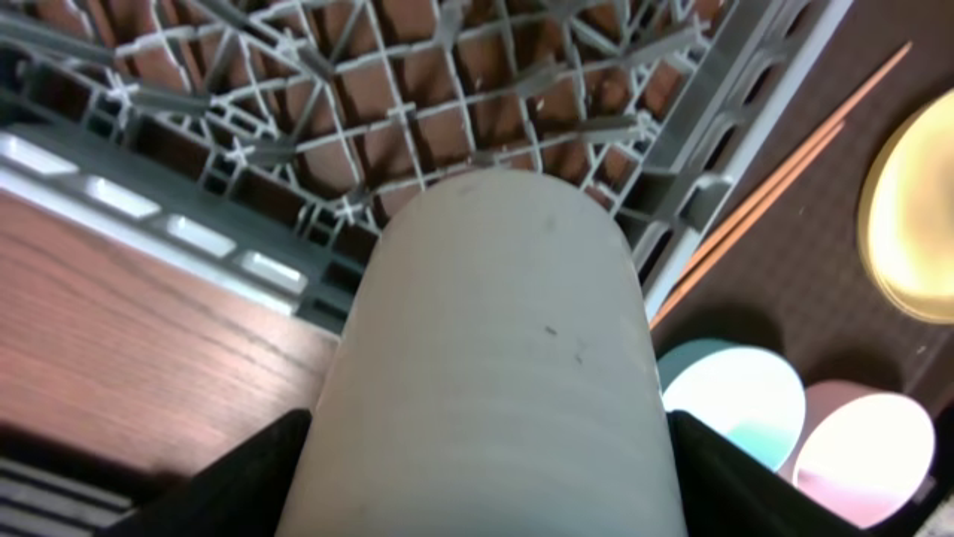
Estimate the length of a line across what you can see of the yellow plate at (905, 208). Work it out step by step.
Real size: about 15.3 cm
Opposite edges: (906, 120), (906, 312)
Apparent size = 312 - 120 = 192 px
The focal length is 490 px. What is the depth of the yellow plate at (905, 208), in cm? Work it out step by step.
Depth = focal length * real size / apparent size = 490 * 15.3 / 192 = 39.0 cm
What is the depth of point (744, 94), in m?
0.267
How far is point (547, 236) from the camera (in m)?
0.095
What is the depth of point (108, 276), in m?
0.309
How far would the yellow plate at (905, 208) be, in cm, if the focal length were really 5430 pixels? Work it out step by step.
Depth = focal length * real size / apparent size = 5430 * 15.3 / 192 = 432.7 cm
